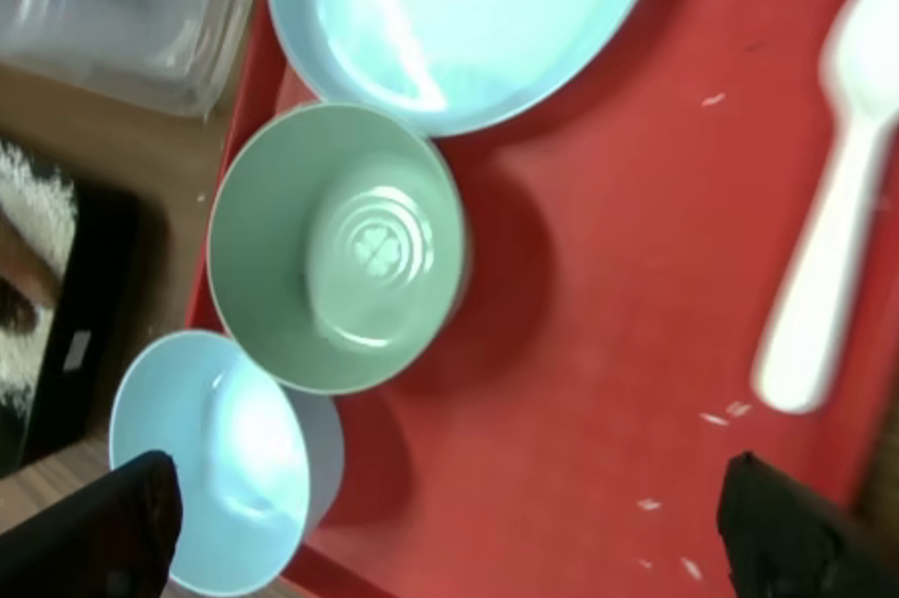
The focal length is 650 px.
I wonder which is closer to the gripper fingertips, the red tray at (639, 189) or the white spoon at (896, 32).

red tray

